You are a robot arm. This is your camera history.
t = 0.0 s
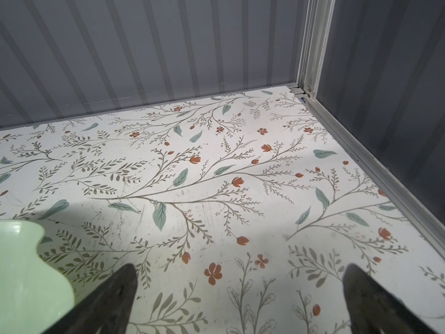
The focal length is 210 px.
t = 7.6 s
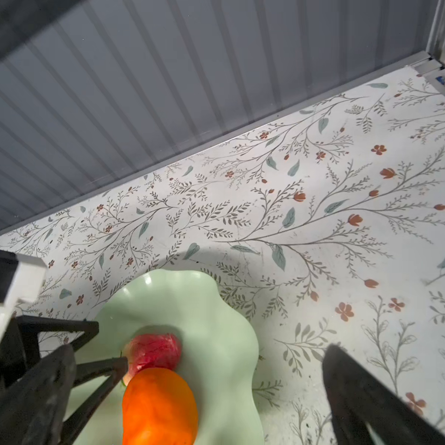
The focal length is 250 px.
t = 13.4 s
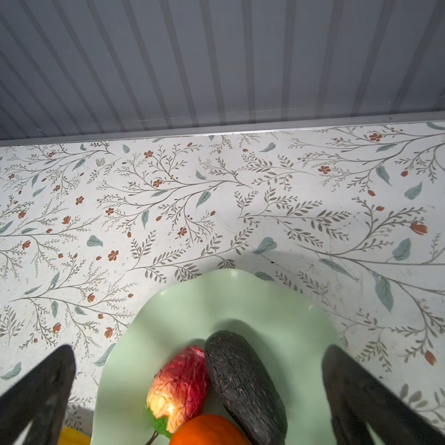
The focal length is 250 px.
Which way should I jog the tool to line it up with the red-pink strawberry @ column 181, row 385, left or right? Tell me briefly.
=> That's left.
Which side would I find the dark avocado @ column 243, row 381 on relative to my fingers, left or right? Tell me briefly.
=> From what I can see, right.
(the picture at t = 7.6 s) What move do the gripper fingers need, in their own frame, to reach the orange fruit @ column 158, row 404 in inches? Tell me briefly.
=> You'd move 1.4 inches to the left, 6.3 inches down and 2.8 inches forward.
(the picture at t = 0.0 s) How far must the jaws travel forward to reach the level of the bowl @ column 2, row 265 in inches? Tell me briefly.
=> It's 1.8 inches.
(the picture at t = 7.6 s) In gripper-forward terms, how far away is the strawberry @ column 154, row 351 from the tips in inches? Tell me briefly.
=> 4.9 inches or so.
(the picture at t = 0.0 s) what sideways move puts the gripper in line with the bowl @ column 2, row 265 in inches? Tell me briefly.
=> 7.0 inches to the left, more or less.
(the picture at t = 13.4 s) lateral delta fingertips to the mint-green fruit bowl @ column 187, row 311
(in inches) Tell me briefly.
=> Close to 0.4 inches to the left.
